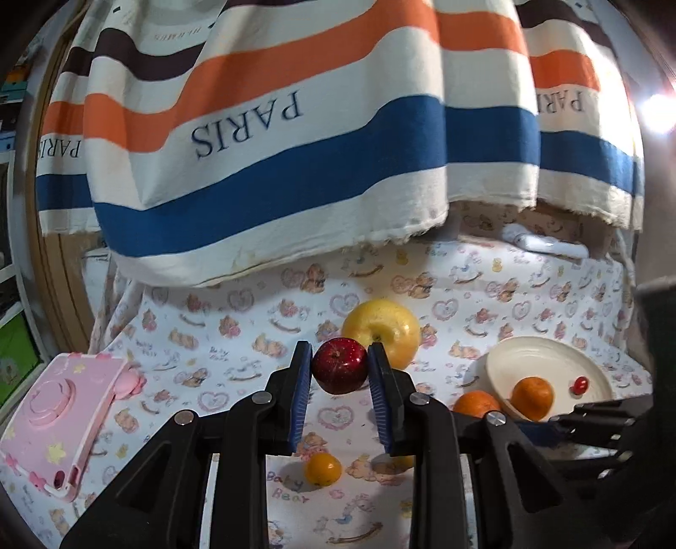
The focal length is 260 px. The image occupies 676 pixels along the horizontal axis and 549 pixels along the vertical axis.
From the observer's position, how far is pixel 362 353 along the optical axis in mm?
115

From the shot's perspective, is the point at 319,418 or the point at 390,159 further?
the point at 319,418

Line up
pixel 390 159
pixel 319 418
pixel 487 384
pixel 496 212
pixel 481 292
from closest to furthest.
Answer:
pixel 390 159 → pixel 319 418 → pixel 487 384 → pixel 481 292 → pixel 496 212

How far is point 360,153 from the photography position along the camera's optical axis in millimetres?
216

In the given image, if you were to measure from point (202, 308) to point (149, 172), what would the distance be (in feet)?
0.62

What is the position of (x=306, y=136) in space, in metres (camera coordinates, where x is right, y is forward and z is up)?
(-0.029, 0.221, 0.141)

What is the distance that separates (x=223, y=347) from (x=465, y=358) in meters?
0.33

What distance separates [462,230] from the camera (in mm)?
376

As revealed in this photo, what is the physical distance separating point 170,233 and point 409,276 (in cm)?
28.1

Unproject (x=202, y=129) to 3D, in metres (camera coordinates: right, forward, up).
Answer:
(-0.139, 0.209, 0.158)

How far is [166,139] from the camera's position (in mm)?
207

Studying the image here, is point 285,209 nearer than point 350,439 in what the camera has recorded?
No

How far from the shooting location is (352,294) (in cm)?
31.7

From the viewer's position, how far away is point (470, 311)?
319 mm

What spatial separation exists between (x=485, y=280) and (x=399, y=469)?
0.25 metres

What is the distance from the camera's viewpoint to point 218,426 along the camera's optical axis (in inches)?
2.63

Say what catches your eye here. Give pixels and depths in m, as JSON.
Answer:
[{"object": "red apple", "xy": [339, 365], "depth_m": 0.109}]

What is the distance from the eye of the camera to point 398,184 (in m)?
0.19
